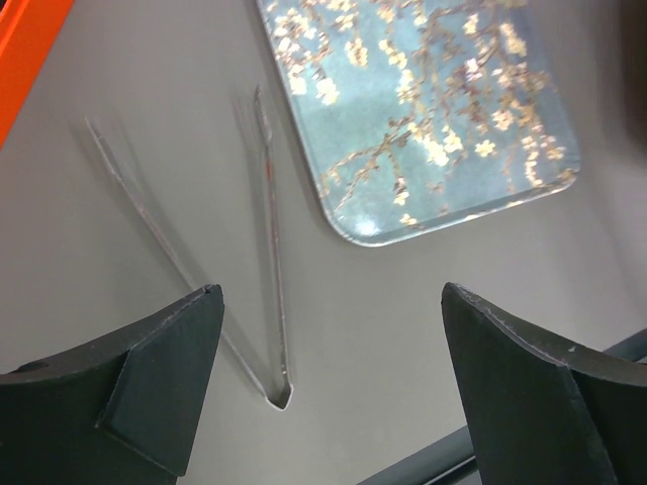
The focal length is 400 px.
[request] How far is the orange box at pixel [30, 22] laterally from where the fingertips are in m?
[reply] 0.223 to the left
[request] How far past the fingertips, in the pointing direction, is the orange box at pixel [30, 22] in m? Leave out the unit.
[reply] 0.227
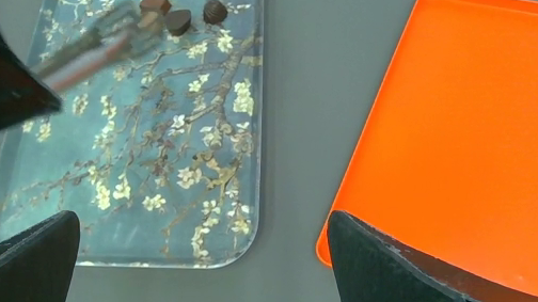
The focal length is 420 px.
[request] How far is the blossom-print tray at pixel [149, 153] laterally from where the fingertips are in m?
[reply] 0.063 to the left
[request] How far past the fingertips, in the pointing direction, is the blossom-print tray at pixel [149, 153] in m? Leave out the unit.
[reply] 0.221
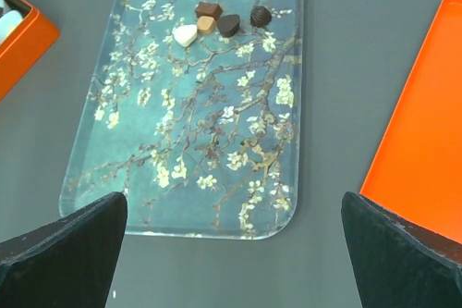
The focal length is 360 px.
[request] How far is the dark brown chocolate at pixel [206, 8] laterally from where the fingertips are in m?
[reply] 0.046 to the left
[request] How far past the fingertips, in the pointing direction, is the dark brown chocolate at pixel [206, 8] in m? Leave out the unit.
[reply] 0.412
